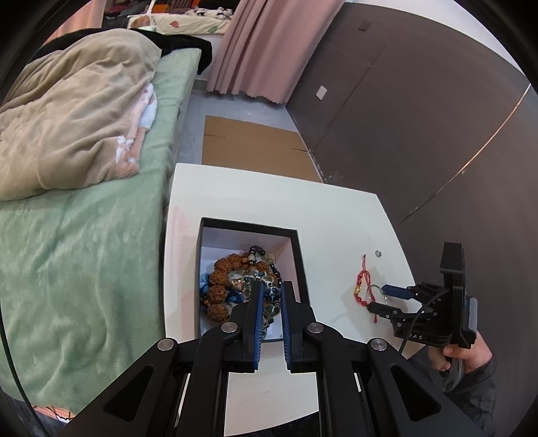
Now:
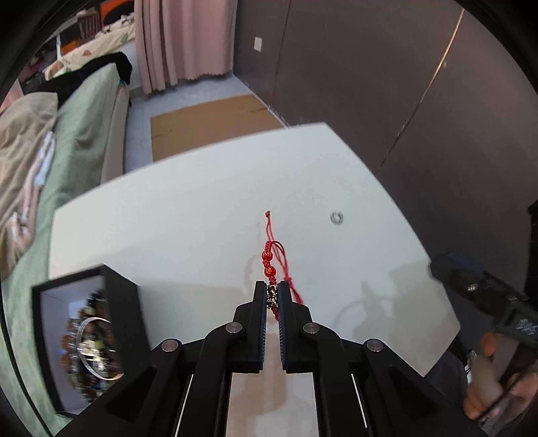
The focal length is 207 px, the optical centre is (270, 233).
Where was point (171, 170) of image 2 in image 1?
[294, 188]
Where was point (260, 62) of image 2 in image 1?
[316, 109]
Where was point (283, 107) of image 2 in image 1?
[322, 156]
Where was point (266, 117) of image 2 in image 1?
[305, 159]
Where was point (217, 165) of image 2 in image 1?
[322, 199]
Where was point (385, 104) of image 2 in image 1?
[409, 187]
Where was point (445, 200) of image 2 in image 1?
[430, 269]
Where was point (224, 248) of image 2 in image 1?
[328, 249]
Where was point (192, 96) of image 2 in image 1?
[247, 113]
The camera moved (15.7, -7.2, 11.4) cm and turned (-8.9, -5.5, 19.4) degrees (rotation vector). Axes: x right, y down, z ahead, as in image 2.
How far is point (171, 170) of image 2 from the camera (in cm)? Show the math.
In image 1: (294, 188)
Lens distortion: too large to triangulate
Depth: about 22.2 cm
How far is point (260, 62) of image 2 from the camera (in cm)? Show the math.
In image 1: (316, 109)
Lens distortion: too large to triangulate
Depth: about 92.5 cm
